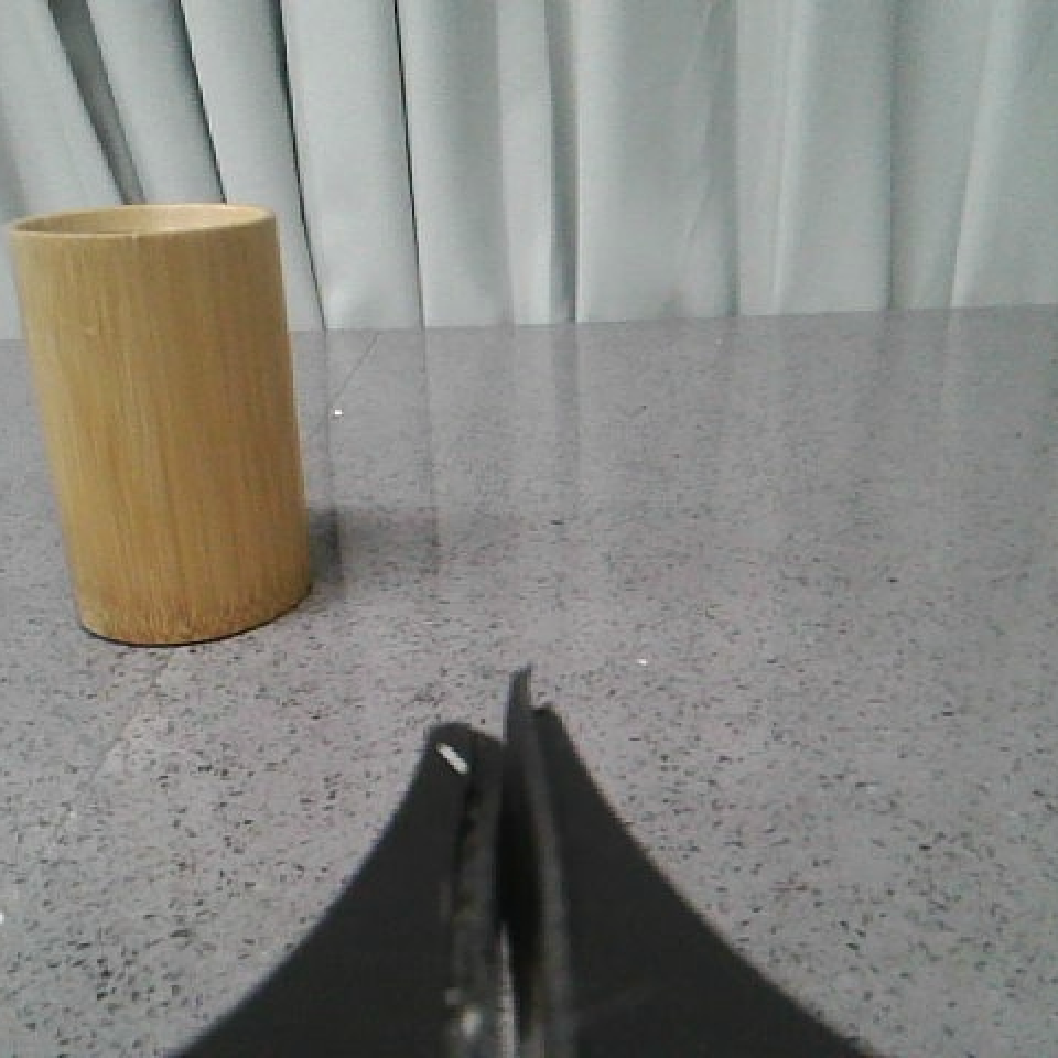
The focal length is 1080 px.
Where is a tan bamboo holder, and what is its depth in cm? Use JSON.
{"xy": [162, 419], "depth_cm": 32.3}
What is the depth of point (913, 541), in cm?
39.9
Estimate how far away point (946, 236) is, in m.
0.721
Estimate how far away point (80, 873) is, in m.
0.252
